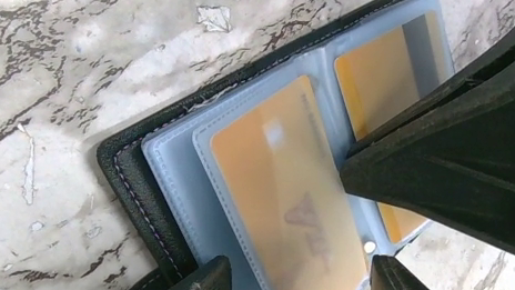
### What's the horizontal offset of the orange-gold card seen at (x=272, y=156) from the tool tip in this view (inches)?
Left: 0.4 in.

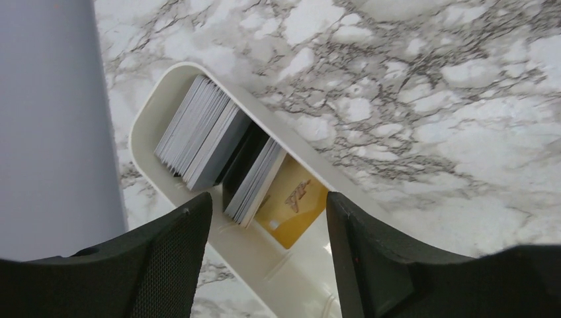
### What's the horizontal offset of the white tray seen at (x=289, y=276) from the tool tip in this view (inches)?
Right: 0.5 in.

